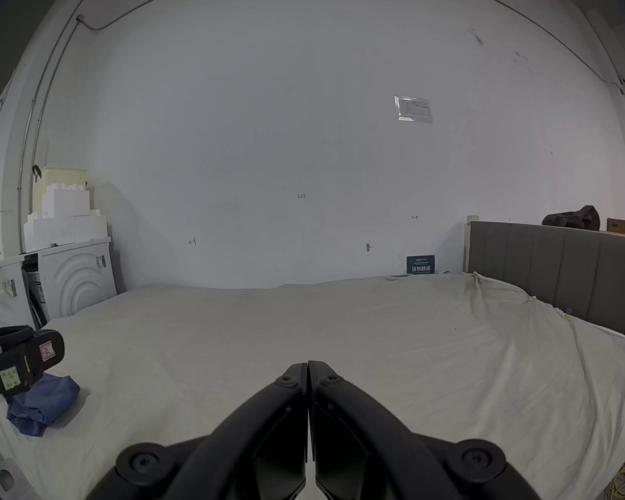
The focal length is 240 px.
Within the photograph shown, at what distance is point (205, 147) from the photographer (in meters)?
1.164

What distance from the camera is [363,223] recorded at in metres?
1.205

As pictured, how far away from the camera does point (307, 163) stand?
1.173 m

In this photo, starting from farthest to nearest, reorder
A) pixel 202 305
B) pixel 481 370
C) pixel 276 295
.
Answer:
pixel 276 295 > pixel 202 305 > pixel 481 370

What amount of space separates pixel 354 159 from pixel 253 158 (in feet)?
1.734

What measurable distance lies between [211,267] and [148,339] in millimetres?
696

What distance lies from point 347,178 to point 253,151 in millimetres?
519

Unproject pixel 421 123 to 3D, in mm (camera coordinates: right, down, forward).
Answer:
(616, -724, 1127)

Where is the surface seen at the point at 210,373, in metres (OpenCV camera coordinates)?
(-0.233, 0.277, 0.453)

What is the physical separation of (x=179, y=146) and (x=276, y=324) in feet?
3.835

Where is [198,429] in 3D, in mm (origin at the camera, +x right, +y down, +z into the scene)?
(-193, 300, 288)

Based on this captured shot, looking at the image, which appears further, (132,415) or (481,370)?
(481,370)

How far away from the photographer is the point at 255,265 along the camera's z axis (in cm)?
123.7

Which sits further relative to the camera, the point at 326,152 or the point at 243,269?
the point at 243,269

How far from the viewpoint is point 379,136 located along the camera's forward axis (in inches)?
45.12

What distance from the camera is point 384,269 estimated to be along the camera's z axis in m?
1.230

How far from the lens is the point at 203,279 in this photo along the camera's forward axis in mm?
1252

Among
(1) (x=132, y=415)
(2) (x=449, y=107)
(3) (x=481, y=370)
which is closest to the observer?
(1) (x=132, y=415)

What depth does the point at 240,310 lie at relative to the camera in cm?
84.4

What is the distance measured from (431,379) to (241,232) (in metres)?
1.094

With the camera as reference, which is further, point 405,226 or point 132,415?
point 405,226

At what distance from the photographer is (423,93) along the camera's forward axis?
110.0 centimetres

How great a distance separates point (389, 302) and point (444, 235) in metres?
0.658
